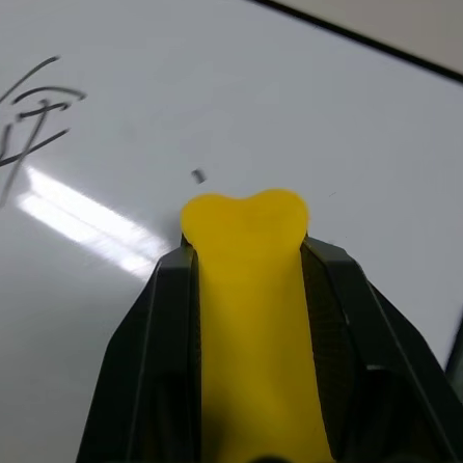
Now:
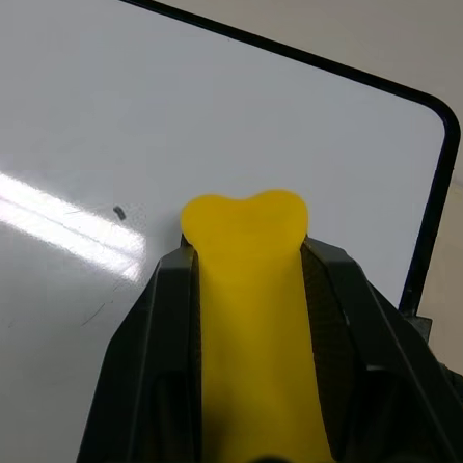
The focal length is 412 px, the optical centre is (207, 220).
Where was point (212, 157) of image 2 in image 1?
[289, 136]
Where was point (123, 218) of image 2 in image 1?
[200, 183]
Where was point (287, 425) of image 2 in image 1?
moved
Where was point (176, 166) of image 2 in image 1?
[255, 141]
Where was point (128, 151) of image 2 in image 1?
[209, 122]
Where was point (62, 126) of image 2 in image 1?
[149, 94]
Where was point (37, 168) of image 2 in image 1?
[123, 130]
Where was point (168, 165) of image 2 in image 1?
[247, 139]
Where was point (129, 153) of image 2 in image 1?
[210, 124]
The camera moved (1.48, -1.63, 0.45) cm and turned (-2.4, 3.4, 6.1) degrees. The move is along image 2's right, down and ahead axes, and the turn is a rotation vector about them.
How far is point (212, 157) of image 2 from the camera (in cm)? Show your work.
Match in image 1: (289, 136)
Lens distortion: small
Without the rotation = (289, 136) rotated by (2.4, -3.4, -6.1) degrees = (254, 112)
Shift in y = 112 - 157 = -45 px
Pixels from centre = 112 - 220 = -108 px
Depth = (focal length * move down - pixels from centre * move ahead) / shift = (412 * (-1.63) - (-108) * 0.45) / (-45) = (-671.56 - (-48.6)) / (-45) = -622.96 / (-45) = 13.8 cm
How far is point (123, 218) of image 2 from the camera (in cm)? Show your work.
Match in image 1: (200, 183)
Lens distortion: small
Without the rotation = (200, 183) rotated by (2.4, -3.4, -6.1) degrees = (171, 168)
Shift in y = 168 - 218 = -50 px
Pixels from centre = 168 - 220 = -52 px
Depth = (focal length * move down - pixels from centre * move ahead) / shift = (412 * (-1.63) - (-52) * 0.45) / (-50) = (-671.56 - (-23.4)) / (-50) = -648.16 / (-50) = 13.0 cm
